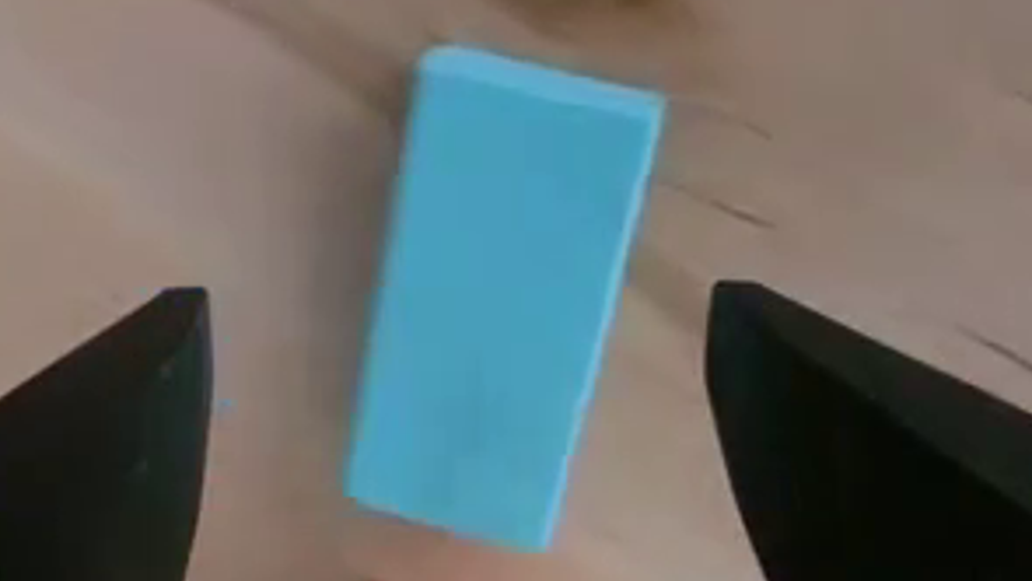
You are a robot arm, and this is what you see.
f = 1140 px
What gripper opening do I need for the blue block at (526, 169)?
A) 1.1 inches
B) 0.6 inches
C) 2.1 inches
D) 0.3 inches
A) 1.1 inches
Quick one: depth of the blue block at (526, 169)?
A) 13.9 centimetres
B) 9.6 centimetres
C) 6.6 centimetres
A) 13.9 centimetres
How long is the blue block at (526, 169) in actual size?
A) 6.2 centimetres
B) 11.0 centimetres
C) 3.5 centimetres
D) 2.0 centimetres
A) 6.2 centimetres
